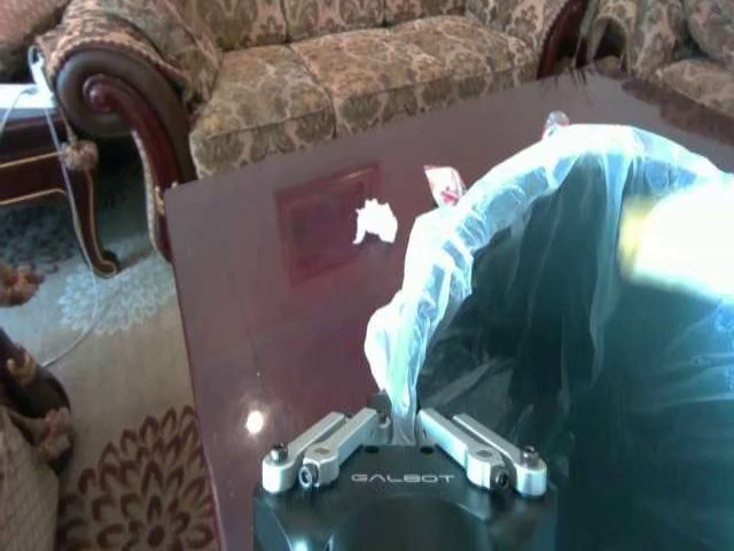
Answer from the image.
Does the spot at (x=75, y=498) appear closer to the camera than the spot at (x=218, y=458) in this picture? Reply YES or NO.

NO

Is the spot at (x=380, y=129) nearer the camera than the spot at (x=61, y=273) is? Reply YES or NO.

YES

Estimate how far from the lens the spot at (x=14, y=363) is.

About 86.2cm.

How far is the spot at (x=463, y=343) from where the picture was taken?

Around 23.1cm.

